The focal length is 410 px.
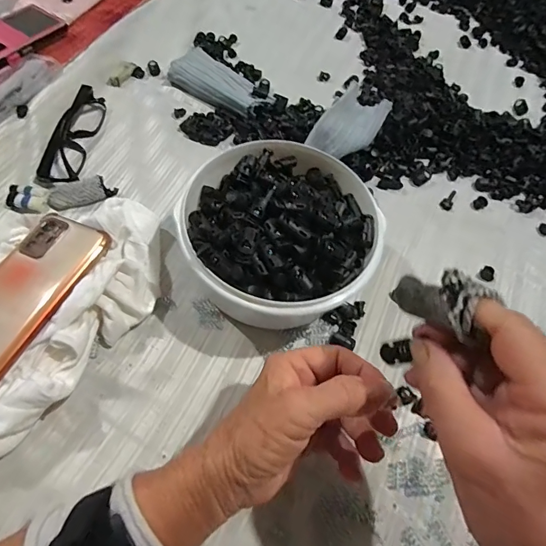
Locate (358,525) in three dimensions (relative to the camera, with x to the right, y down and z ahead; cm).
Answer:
(5.6, 16.9, 30.6)

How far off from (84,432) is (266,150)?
0.874 ft

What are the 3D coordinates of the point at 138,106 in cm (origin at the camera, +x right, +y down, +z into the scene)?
(-16.2, -20.0, 46.1)

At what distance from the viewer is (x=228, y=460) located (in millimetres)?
238

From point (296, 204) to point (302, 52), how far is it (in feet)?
1.145

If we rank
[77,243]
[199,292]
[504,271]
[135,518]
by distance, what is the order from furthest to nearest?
[504,271], [199,292], [77,243], [135,518]

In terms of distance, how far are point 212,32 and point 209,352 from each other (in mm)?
440

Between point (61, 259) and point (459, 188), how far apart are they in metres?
0.408

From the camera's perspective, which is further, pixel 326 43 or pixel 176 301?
pixel 326 43

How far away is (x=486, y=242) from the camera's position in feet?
1.423

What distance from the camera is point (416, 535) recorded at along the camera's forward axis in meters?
0.311

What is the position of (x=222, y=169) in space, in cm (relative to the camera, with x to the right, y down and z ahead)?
(-4.5, -9.2, 35.2)

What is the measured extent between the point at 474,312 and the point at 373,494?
18.0cm

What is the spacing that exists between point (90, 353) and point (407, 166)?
37.1 cm

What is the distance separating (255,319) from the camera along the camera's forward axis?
359 millimetres

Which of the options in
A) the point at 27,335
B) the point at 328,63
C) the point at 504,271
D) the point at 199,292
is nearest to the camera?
the point at 27,335

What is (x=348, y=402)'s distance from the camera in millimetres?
236

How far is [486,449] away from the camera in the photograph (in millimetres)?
182

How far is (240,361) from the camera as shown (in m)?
0.341

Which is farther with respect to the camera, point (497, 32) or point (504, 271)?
point (497, 32)

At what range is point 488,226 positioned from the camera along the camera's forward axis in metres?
0.443

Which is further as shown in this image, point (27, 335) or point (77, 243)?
point (77, 243)

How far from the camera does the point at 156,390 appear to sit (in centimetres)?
32.2
